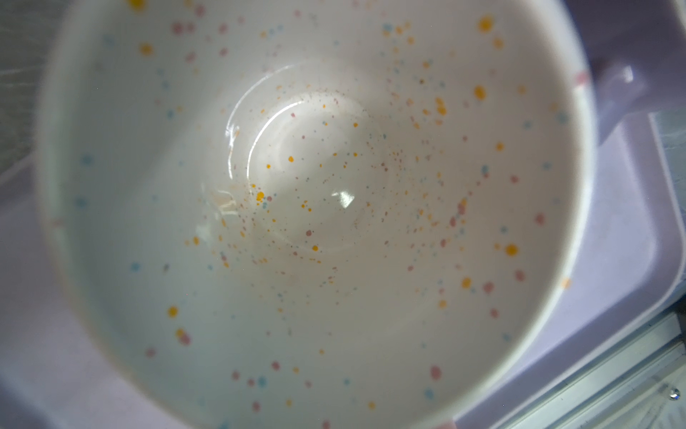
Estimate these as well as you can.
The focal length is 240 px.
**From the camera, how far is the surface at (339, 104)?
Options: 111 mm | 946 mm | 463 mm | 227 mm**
111 mm

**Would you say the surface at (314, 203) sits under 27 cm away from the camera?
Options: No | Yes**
Yes

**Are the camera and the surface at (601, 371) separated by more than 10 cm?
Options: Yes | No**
Yes

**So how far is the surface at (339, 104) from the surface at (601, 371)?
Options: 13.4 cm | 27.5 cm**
27.5 cm

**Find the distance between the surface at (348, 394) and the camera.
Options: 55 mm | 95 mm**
55 mm

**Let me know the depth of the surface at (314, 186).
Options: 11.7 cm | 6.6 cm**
11.7 cm

